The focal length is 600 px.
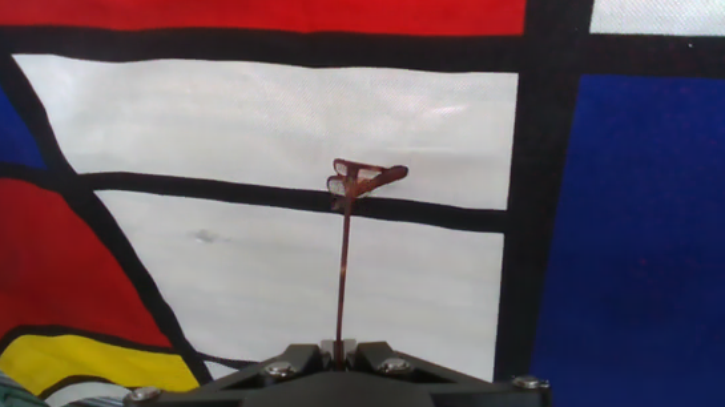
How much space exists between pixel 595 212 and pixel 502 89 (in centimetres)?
9.7

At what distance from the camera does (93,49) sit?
0.333 metres

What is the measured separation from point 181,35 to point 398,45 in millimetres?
115

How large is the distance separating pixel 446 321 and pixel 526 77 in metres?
0.230

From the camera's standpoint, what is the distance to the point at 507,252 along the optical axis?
0.378 meters

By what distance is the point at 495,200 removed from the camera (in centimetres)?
34.6

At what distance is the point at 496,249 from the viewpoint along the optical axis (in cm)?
37.8

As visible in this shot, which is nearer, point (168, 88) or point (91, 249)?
point (168, 88)

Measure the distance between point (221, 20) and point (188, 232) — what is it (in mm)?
202

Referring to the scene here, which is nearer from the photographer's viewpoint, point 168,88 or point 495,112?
point 495,112

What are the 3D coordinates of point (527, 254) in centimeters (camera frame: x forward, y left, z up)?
(37.5, -10.2, -3.1)

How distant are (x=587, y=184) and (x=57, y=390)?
73.6cm

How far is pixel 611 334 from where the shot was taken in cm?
41.6

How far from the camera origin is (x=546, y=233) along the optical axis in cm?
35.7

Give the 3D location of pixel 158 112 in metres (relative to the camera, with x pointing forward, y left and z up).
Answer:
(0.359, 0.123, 0.055)

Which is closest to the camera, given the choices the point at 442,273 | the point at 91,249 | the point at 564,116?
the point at 564,116

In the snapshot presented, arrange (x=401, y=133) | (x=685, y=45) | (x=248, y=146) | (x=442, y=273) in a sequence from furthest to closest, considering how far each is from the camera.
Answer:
(x=442, y=273), (x=248, y=146), (x=401, y=133), (x=685, y=45)

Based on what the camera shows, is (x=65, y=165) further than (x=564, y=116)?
Yes

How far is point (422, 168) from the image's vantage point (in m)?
0.341

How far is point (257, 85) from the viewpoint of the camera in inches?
12.75

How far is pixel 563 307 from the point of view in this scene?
40.7 centimetres

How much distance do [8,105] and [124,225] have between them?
122 millimetres

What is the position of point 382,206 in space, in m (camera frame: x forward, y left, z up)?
(0.374, -0.012, -0.002)
